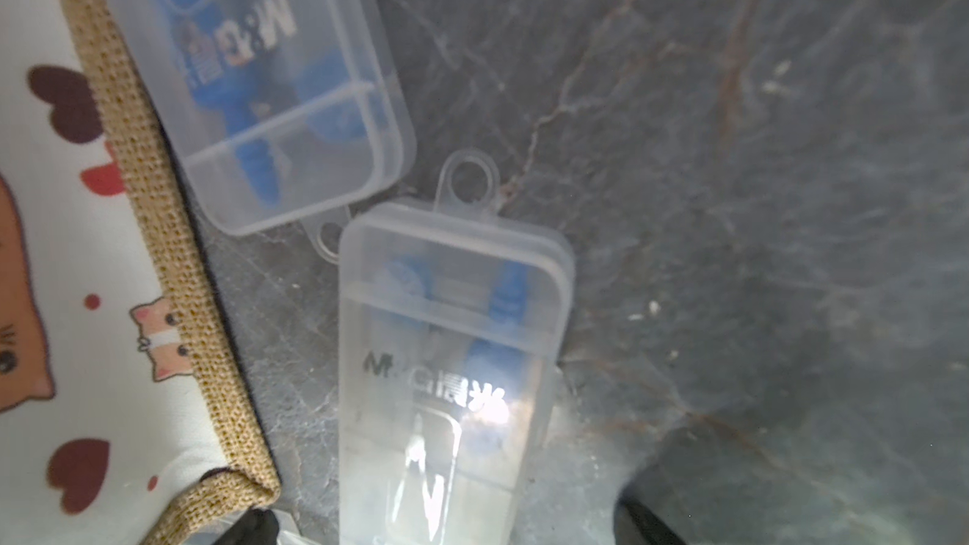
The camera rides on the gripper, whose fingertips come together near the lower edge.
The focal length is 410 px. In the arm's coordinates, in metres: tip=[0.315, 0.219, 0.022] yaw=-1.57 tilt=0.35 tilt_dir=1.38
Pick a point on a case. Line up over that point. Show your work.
Case: at (245, 11)
Spot straight below the gripper: (469, 480)
Gap right in the image ≈ -0.047 m
Gap up in the image ≈ 0.099 m
Image right, in the arm's axes = (cos(yaw), sin(yaw)) = (cos(-1.57), sin(-1.57)) = (0.001, -1.000)
Image up, in the arm's axes = (-sin(yaw), cos(yaw)) = (1.000, 0.001)
Move = gap right · image right + gap up · image up = -0.047 · (0.001, -1.000) + 0.099 · (1.000, 0.001) = (0.099, 0.047) m
New position = tip + move = (0.315, 0.219) + (0.099, 0.047) = (0.414, 0.266) m
Length of the move = √(0.099² + 0.047²) = 0.110 m
Lined up before moving (within 0.02 m)? 0.110 ≥ 0.02, so no
